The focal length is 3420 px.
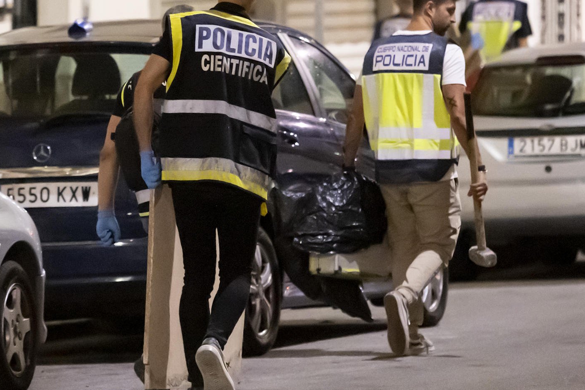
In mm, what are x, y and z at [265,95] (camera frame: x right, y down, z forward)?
(-104, -384, 13248)

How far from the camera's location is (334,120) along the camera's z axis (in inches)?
738

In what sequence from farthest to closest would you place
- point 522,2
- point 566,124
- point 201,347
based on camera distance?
point 522,2, point 566,124, point 201,347

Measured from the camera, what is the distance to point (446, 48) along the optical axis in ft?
54.1

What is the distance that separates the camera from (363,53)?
45220 millimetres

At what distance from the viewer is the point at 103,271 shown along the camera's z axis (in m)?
16.3

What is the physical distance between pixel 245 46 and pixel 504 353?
4.04 meters

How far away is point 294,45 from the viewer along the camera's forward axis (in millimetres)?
18904

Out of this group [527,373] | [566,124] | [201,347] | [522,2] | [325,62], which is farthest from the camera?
[522,2]

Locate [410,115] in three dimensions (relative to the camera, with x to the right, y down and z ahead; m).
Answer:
(0.57, -0.39, 16.61)

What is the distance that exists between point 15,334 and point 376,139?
8.09 feet

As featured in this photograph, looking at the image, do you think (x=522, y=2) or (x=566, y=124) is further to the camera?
(x=522, y=2)

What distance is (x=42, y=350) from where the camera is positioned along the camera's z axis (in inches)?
747

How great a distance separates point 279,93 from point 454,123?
1.86 m

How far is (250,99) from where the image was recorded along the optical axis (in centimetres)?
1311

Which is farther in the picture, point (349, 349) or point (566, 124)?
point (566, 124)

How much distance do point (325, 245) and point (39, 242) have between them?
5.78 ft

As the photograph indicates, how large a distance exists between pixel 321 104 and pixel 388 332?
9.50 feet

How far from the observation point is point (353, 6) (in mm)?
45279

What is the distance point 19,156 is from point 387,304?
2.01 metres

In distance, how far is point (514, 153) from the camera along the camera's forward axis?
23325 mm

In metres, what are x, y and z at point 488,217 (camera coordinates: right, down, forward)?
(1.35, 0.16, 23.56)

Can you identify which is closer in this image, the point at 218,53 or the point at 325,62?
the point at 218,53
